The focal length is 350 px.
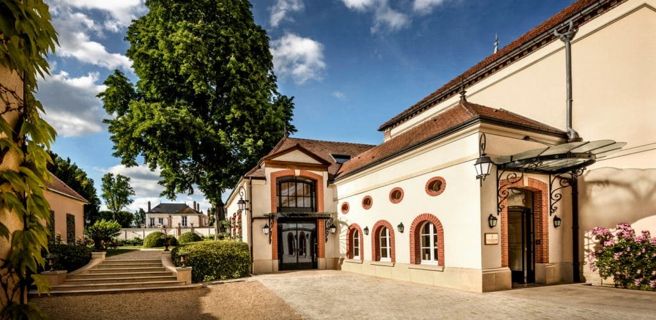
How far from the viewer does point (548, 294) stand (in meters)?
8.89

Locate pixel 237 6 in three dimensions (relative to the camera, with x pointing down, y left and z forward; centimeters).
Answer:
(-890, 523, 2011)

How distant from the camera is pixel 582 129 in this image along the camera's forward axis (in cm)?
1106

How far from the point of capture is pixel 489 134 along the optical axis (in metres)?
9.95

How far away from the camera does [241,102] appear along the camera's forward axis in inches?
760

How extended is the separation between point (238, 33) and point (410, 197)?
554 inches

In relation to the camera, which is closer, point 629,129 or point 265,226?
point 629,129

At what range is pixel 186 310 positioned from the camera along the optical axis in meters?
8.52

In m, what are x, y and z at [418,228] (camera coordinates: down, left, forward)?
(2.35, -3.09, 11.85)

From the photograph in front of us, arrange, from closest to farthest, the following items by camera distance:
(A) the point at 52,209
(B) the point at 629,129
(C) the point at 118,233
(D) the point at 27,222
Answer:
(D) the point at 27,222 < (B) the point at 629,129 < (A) the point at 52,209 < (C) the point at 118,233

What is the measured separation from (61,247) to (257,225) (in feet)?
23.8

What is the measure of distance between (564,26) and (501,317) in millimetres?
9869

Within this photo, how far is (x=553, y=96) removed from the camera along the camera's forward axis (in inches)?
471

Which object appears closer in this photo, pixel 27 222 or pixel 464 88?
pixel 27 222

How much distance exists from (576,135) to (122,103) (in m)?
22.0

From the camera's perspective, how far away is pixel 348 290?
10500mm

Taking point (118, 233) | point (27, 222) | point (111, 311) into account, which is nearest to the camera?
point (27, 222)

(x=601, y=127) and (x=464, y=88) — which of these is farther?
(x=464, y=88)

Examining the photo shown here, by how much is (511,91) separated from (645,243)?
21.2ft

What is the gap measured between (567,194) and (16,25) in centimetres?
1342

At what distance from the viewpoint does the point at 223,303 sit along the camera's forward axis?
30.4ft

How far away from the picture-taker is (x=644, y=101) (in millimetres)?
9672

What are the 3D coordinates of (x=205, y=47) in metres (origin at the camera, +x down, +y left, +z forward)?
(-6.10, 6.64, 18.81)
